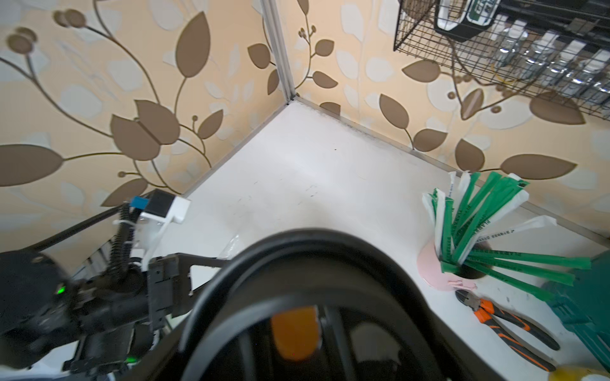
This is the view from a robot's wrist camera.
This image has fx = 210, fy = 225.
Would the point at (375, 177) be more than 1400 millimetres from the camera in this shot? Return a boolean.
False
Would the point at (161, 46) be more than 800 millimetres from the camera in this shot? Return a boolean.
False
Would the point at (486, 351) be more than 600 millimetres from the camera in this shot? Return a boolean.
False
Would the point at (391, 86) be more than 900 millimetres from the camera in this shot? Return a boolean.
False
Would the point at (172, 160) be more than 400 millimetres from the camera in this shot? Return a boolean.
True
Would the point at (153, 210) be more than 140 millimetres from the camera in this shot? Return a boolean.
True
